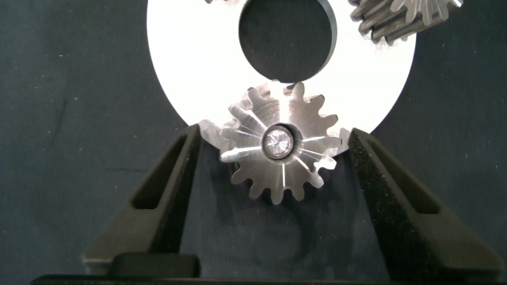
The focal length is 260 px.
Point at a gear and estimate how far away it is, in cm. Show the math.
Position in the image: (282, 146)
Edge pixels: (246, 93), (306, 181)
Apparent span = √((306 − 246)² + (181 − 93)²) = 107 px
True span ≈ 4.5 cm
Distance = focal length × true span ÷ apparent span = 260 × 4.5 ÷ 107 = 10.9 cm
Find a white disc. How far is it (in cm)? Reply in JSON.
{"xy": [207, 74], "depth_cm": 12.6}
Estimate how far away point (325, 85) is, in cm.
13.3
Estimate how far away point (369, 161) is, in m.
0.102
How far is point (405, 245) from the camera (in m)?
0.078
